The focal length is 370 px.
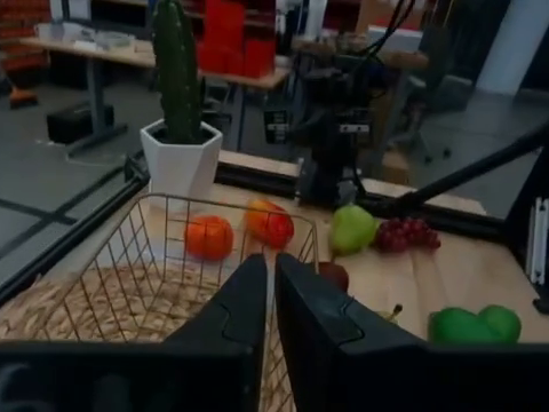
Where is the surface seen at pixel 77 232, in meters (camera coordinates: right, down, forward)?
(-0.313, 0.043, 0.559)

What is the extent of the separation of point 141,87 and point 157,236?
14.457 feet

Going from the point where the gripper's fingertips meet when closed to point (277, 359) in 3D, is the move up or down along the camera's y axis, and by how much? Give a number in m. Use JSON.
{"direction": "down", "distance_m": 0.157}

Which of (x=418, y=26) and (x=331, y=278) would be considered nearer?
(x=331, y=278)

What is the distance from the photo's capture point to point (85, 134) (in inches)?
116.39

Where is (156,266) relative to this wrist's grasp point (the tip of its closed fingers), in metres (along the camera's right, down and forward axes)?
(-0.173, 0.068, 0.416)

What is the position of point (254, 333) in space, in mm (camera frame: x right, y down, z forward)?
(-4, 22, 62)

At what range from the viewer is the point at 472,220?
812 mm

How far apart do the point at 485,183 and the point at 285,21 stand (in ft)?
7.449

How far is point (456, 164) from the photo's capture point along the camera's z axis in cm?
374.0

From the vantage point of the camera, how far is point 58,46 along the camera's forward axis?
2.359 m

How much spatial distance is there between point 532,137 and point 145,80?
447.2 cm

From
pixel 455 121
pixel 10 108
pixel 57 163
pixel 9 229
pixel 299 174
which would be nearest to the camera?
pixel 299 174

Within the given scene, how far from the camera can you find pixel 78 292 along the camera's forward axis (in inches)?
18.05

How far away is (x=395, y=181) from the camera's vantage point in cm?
272.1

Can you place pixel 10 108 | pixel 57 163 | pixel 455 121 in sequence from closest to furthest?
1. pixel 57 163
2. pixel 10 108
3. pixel 455 121

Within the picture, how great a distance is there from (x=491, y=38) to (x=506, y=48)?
0.235m

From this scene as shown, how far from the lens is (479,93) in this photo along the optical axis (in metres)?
5.381

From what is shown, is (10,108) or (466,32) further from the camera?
(466,32)

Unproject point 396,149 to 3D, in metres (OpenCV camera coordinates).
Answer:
(0.943, -0.442, 2.993)

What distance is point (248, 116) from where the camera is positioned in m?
3.829

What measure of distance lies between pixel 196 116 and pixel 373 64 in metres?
0.302

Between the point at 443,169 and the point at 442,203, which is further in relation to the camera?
the point at 443,169

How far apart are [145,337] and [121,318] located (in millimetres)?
42

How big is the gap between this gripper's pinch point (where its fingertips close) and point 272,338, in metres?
0.370

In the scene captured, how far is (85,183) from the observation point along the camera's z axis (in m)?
2.379

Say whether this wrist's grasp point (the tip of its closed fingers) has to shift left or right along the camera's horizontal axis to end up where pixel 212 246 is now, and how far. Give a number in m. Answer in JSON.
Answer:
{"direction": "left", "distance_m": 0.095}
